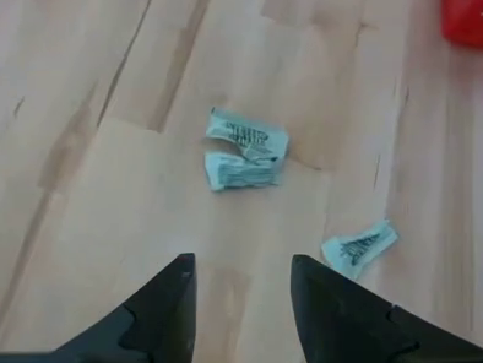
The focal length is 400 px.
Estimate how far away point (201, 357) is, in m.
0.245
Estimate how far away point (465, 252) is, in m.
0.302
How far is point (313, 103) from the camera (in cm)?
31.8
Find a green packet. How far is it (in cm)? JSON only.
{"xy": [259, 139], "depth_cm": 29.5}
